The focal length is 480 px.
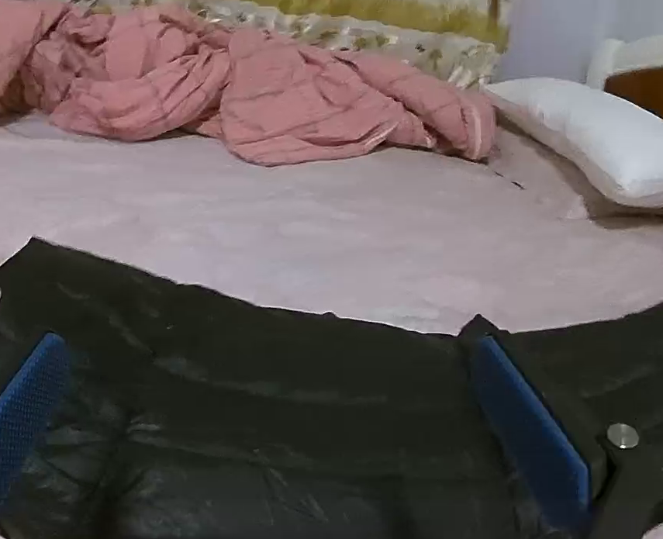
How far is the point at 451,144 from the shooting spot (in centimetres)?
119.6

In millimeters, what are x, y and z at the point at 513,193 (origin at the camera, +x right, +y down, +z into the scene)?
(411, -156, 1006)

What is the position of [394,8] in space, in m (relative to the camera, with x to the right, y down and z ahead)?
(0.193, -0.707, 1.172)

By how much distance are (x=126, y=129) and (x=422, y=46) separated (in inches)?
33.42

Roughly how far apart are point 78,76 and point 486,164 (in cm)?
106.5

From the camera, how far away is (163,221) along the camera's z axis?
581 millimetres

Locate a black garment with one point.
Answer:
(270, 436)

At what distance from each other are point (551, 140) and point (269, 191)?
69.8 cm

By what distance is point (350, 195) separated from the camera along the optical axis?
80.2 centimetres

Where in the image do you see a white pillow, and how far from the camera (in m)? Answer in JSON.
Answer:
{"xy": [611, 149], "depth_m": 0.826}

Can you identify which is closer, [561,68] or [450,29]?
[450,29]

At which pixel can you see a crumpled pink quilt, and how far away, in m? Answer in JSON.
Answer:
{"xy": [177, 87], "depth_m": 0.917}

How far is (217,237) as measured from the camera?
570 mm

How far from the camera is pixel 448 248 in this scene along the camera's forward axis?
26.30 inches

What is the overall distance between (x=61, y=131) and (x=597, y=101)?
4.002ft

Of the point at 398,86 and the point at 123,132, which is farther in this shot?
the point at 398,86

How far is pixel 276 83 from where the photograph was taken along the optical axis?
1023 millimetres

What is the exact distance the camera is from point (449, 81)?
128.5 cm

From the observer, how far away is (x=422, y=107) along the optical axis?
114.6 centimetres

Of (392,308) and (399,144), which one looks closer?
(392,308)
